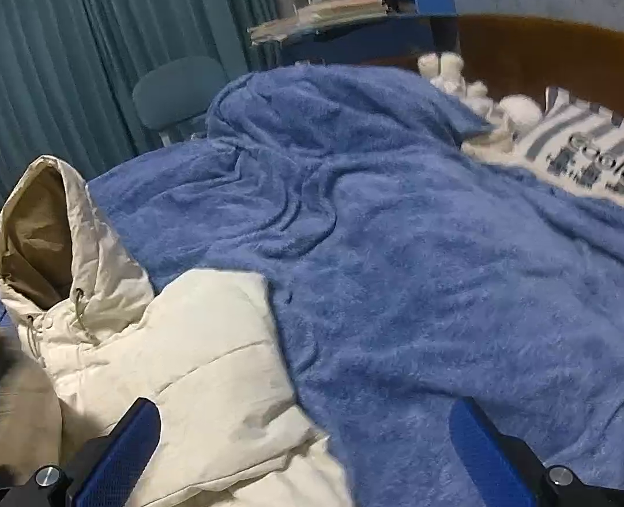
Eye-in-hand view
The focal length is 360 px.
> So how far away from us is the hood located at (x=40, y=237) in this picture? Measure in centimeters.
Roughly 43.4 centimeters
> So how far away from us is the spot at (x=104, y=408) in this picture? Measure in centimeters.
Roughly 28.9 centimeters
> So how far away from us is the spot at (x=371, y=146) in this picture? Measure in centimeters.
Roughly 59.9 centimeters
> So how far away from us is the spot at (x=298, y=255) in this picture? Measure in centimeters.
Roughly 51.3 centimeters
> So how far away from us is the spot at (x=572, y=164) in this picture? Measure in centimeters.
Roughly 54.1 centimeters
